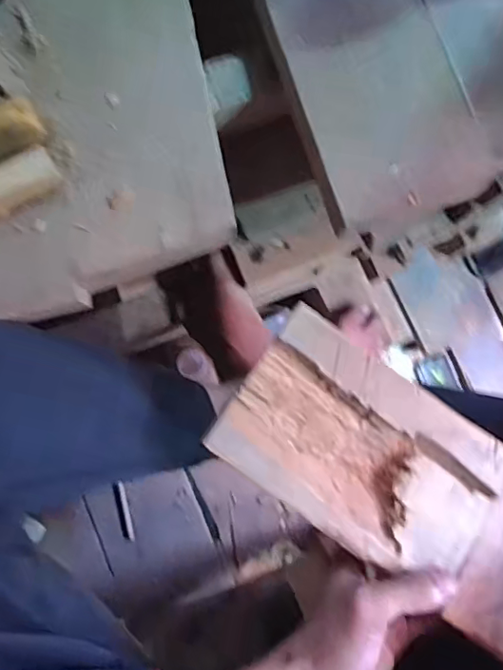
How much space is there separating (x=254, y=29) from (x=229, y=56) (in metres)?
0.034

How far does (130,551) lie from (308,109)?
2.952 ft

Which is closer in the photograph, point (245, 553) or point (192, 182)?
point (192, 182)

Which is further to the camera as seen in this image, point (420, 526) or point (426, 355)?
point (426, 355)

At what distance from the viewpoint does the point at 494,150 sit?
15.08 inches

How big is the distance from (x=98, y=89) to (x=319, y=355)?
0.836 ft

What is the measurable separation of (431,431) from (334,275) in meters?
0.478

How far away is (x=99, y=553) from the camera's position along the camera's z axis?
1.018m

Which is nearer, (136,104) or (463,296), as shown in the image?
(136,104)

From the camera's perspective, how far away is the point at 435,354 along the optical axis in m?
1.056

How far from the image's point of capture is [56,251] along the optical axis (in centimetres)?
36.4

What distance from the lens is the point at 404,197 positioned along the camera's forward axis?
14.88 inches

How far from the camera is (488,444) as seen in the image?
1.300 feet

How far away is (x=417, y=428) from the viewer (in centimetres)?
39.0

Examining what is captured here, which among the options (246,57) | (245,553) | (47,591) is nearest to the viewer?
(47,591)

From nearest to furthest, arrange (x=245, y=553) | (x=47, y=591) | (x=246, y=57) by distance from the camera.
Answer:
(x=47, y=591)
(x=246, y=57)
(x=245, y=553)

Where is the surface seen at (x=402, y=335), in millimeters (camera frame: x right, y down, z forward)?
(238, -6, 877)

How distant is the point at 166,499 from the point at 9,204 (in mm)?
787

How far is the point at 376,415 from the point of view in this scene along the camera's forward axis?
0.390 metres

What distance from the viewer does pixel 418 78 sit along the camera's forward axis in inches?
15.15

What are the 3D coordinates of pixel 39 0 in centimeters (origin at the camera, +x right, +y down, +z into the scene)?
(-16.5, -26.1, 37.4)

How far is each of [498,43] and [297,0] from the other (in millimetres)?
152

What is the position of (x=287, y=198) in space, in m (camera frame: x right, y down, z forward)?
(0.032, -0.127, 0.480)
